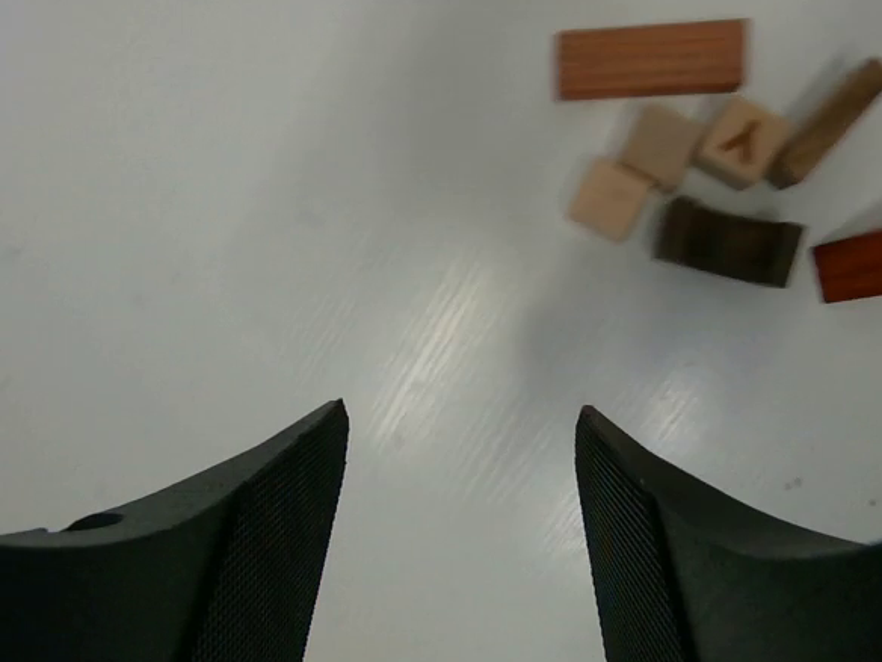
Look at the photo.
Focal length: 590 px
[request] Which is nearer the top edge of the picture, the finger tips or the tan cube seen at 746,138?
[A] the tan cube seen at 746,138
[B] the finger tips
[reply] A
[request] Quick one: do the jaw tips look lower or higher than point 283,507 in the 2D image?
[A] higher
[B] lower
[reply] A
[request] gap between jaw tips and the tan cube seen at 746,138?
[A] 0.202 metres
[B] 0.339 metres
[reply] A
